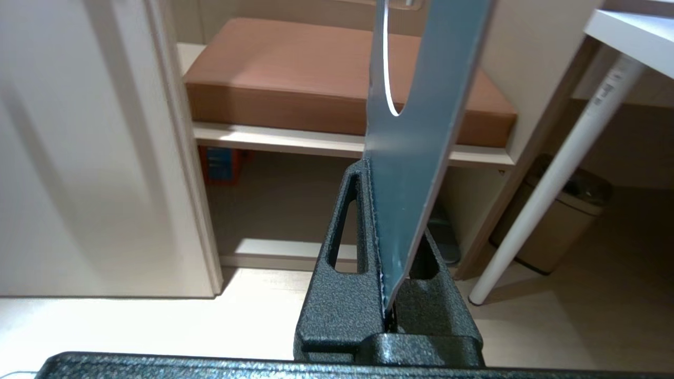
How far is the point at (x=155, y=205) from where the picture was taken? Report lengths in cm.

65.9 cm

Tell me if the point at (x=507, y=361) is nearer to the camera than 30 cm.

Nope

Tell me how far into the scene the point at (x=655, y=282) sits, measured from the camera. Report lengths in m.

1.095 m

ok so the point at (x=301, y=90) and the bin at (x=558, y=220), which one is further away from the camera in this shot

The bin at (x=558, y=220)

